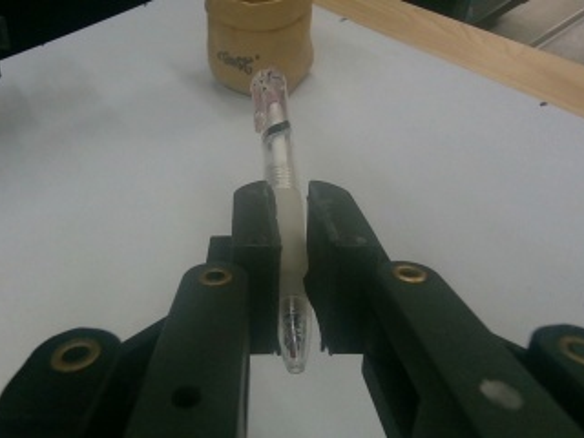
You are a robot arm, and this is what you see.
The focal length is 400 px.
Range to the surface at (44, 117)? The depth of the surface at (44, 117) is 33 centimeters.
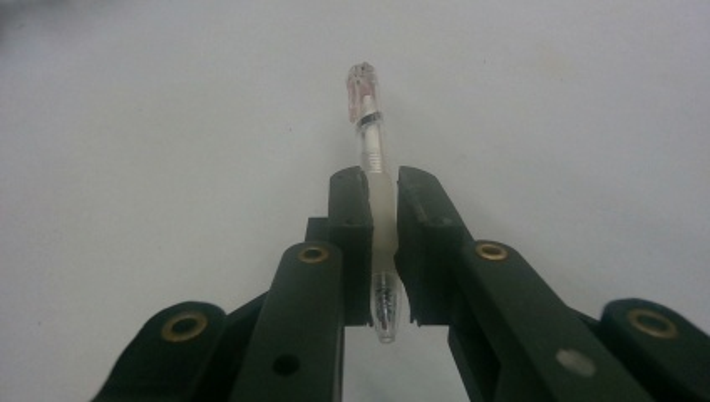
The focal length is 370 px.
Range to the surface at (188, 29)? The depth of the surface at (188, 29) is 31 centimeters.
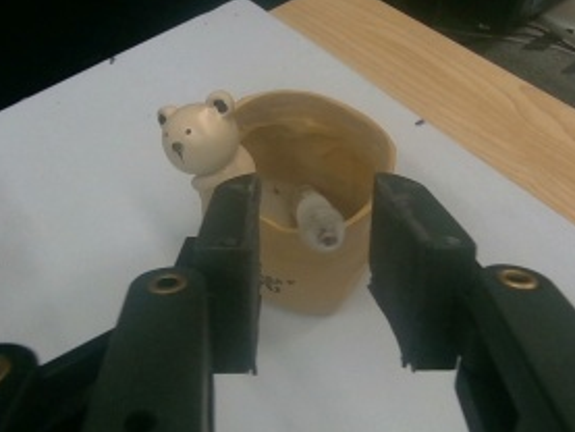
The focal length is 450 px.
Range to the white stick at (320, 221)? The depth of the white stick at (320, 221) is 16 centimeters.
